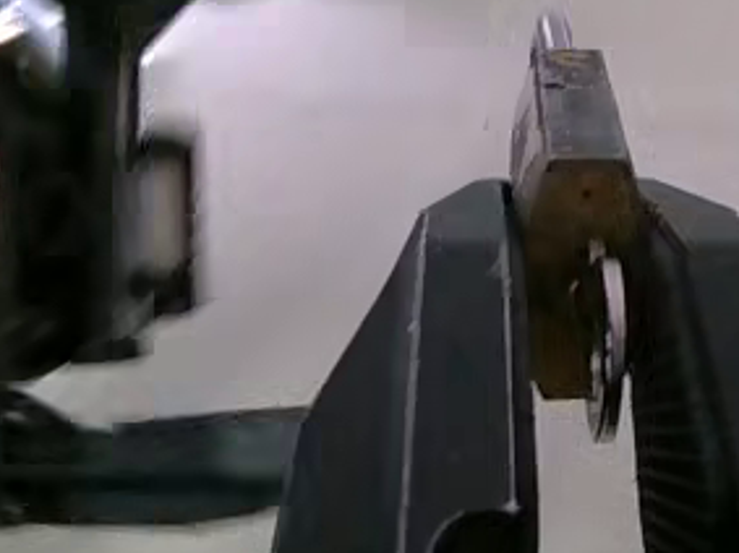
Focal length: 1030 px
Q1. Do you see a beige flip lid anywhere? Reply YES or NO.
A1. NO.

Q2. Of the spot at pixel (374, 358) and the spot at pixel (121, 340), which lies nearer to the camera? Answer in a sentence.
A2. Between the spot at pixel (374, 358) and the spot at pixel (121, 340), the one that comes first in depth is the spot at pixel (374, 358).

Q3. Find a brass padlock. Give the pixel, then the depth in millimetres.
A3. (570, 157), 82 millimeters

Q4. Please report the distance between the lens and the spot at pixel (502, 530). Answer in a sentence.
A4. Measured from the camera, the spot at pixel (502, 530) is 62 millimeters away.

